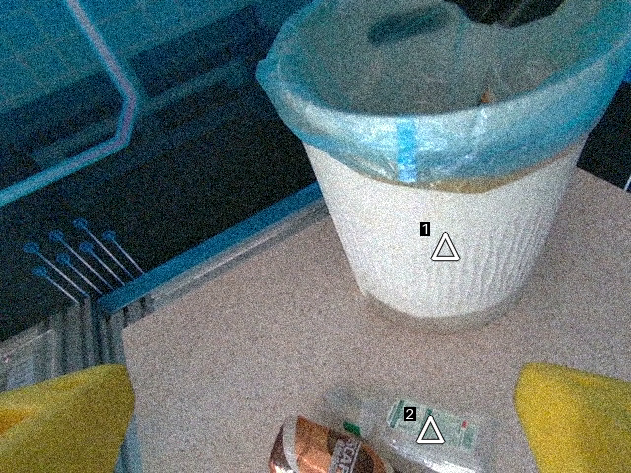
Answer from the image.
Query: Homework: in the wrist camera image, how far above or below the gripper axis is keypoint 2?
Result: In the wrist camera image, the vertical offset of keypoint 2 from the gripper's pointing line is 21.8 centimetres down.
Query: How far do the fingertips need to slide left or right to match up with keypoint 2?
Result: The left/right gap between the gripper fingers and keypoint 2 measures 9.5 centimetres to the right.
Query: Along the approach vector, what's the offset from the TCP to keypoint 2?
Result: Keypoint 2 lies ahead of the gripper tips, along the gripper axis, by 15.4 centimetres.
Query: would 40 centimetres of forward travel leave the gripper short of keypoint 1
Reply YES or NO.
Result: NO
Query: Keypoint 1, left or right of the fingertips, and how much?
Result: The side-to-side move that centers the gripper on keypoint 1 is 10.3 centimetres to the right.
